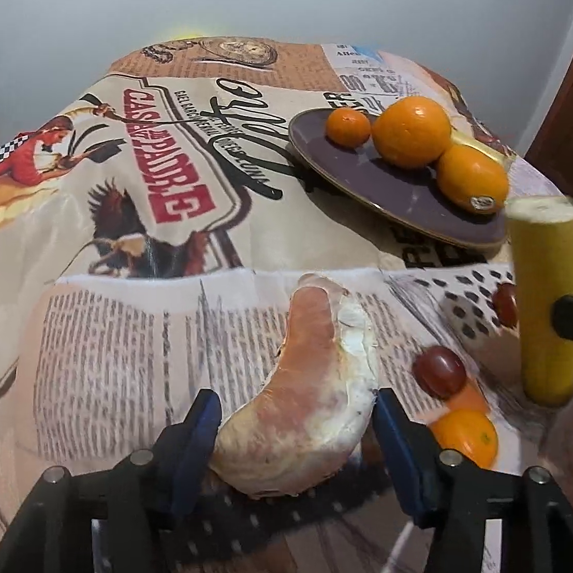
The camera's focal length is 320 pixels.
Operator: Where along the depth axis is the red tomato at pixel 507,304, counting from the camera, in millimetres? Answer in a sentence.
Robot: The distance from the camera to the red tomato at pixel 507,304 is 167 millimetres.
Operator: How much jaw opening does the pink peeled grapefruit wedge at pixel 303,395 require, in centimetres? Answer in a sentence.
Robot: The span of the pink peeled grapefruit wedge at pixel 303,395 from edge to edge is 4.1 centimetres.
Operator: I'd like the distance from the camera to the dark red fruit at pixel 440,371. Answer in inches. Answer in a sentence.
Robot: Seen from the camera, the dark red fruit at pixel 440,371 lies at a depth of 5.2 inches.
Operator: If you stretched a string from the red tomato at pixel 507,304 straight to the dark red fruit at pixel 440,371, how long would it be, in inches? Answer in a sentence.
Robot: Going straight from the red tomato at pixel 507,304 to the dark red fruit at pixel 440,371 covers 3.2 inches.
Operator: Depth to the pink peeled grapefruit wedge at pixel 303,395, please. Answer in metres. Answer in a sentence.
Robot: The distance from the camera to the pink peeled grapefruit wedge at pixel 303,395 is 0.107 metres.
